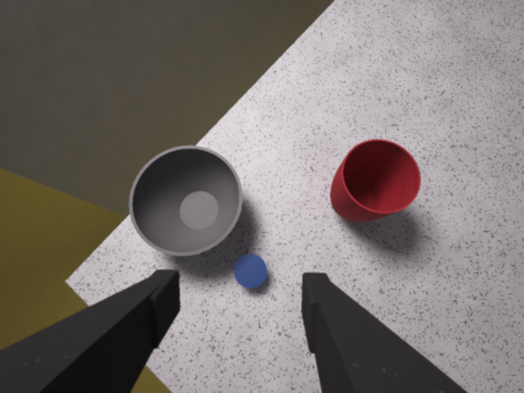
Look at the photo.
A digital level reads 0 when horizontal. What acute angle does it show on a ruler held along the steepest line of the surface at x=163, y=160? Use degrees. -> 81 degrees
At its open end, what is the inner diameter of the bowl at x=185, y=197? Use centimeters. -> 12 cm
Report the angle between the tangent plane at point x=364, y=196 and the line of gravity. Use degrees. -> 90 degrees
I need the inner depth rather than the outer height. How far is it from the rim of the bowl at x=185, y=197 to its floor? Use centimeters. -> 6 cm
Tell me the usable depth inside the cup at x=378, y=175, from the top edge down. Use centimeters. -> 10 cm
